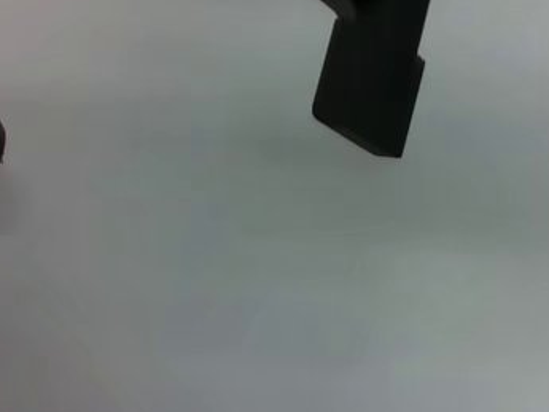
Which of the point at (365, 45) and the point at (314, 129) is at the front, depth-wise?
The point at (365, 45)
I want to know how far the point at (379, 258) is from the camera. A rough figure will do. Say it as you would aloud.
Two hundred sixty-three millimetres
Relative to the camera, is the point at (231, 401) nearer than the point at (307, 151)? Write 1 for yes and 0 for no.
1
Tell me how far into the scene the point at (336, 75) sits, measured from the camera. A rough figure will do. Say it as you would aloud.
One hundred eighty-four millimetres
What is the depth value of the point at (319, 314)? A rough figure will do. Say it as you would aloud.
Two hundred fifty-three millimetres
